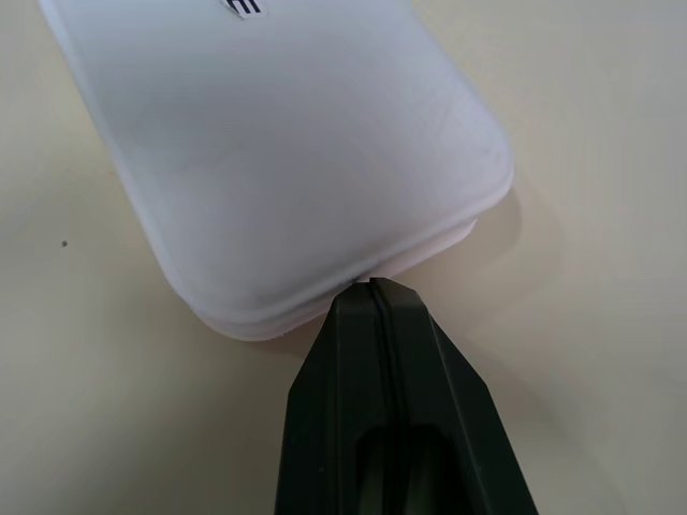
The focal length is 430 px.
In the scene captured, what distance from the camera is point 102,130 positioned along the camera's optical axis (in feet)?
0.298

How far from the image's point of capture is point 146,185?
0.281 feet

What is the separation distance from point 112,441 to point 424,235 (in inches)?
3.08

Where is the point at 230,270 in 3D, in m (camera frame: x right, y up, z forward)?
(-0.020, -0.003, 0.079)

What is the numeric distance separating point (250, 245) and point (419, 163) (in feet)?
0.133

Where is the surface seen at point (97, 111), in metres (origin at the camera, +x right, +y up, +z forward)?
(-0.053, 0.032, 0.092)

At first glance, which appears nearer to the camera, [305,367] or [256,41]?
[305,367]

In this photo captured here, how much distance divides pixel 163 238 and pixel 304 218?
0.090ft

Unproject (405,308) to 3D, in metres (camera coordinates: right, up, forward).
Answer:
(0.011, -0.009, 0.072)

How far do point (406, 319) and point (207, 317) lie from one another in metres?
0.036

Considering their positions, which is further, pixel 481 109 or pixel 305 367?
pixel 481 109

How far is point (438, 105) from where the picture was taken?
98 mm

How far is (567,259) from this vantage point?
11.4 centimetres

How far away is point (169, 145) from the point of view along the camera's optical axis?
0.292 feet

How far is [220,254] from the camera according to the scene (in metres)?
0.081

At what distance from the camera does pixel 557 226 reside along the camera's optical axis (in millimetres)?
118

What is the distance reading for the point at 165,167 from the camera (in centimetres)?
8.7

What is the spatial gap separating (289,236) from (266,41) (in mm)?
53

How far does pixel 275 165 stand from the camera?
0.089 meters

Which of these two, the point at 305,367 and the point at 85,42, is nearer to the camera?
the point at 305,367

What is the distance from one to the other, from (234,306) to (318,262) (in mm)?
18
